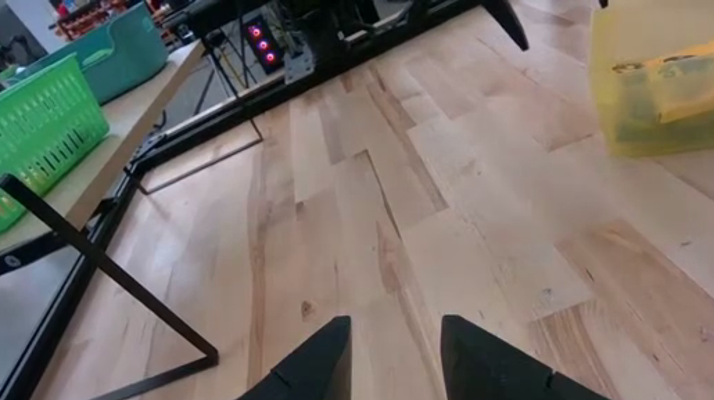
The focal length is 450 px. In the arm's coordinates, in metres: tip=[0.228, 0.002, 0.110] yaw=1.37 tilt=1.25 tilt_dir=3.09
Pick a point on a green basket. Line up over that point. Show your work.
Green basket: pixel (28, 133)
Where the gripper would land: below the picture
Offset right in the picture ~ -0.216 m
Offset up in the picture ~ 0.194 m
Picture right, in the arm's axes = (cos(yaw), sin(yaw)) = (cos(1.37), sin(1.37)) = (0.199, 0.980)
Picture up, in the arm's axes = (-sin(yaw), cos(yaw)) = (-0.980, 0.199)
Move = offset right * picture right + offset up * picture up = -0.216 * (0.199, 0.980) + 0.194 * (-0.980, 0.199) = (-0.233, -0.173) m
New position = tip + move = (0.228, 0.002) + (-0.233, -0.173) = (-0.005, -0.171) m
Length of the move = sqrt((-0.233)**2 + (-0.173)**2) = 0.290 m
Lined up before the move (within 0.02 m)? 0.290 >= 0.02, so no
